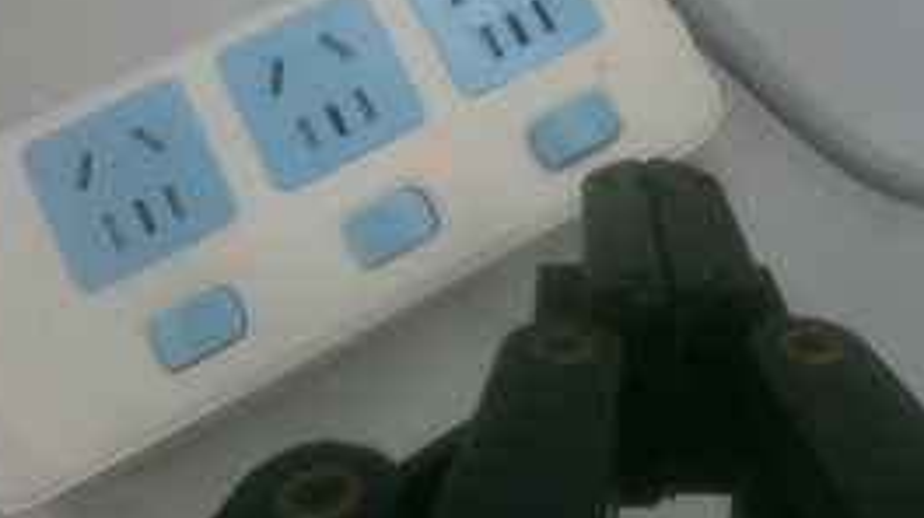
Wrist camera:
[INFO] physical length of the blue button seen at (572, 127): 1.9 centimetres
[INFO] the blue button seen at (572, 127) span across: 1.2 centimetres
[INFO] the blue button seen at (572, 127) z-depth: 15.8 centimetres
